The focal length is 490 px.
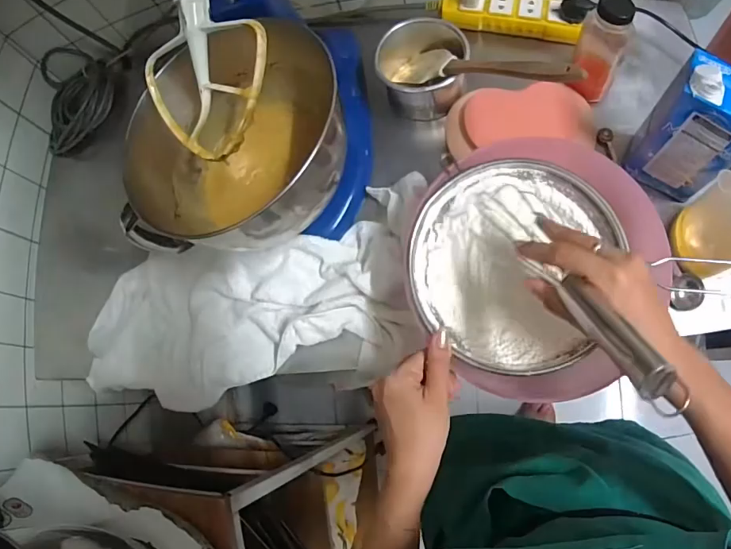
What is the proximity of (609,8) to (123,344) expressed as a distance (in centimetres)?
68.8

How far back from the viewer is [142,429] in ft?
3.069

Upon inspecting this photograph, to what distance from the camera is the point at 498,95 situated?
52.7cm

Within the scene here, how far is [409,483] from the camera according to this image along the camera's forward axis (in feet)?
1.206

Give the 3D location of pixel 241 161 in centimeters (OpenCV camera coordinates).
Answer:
(-14.4, -12.4, 52.8)

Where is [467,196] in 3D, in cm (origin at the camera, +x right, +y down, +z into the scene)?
(9.5, -7.5, 45.3)

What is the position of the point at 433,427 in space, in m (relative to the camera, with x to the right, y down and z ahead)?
(0.052, 0.123, 0.377)

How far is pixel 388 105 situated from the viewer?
59.2cm

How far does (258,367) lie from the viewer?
559 mm

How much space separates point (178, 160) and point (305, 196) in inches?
6.84

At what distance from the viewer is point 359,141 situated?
57.5 cm

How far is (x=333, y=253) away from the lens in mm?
541

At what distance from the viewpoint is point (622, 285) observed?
0.287 m

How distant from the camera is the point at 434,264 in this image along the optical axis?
44.8 centimetres
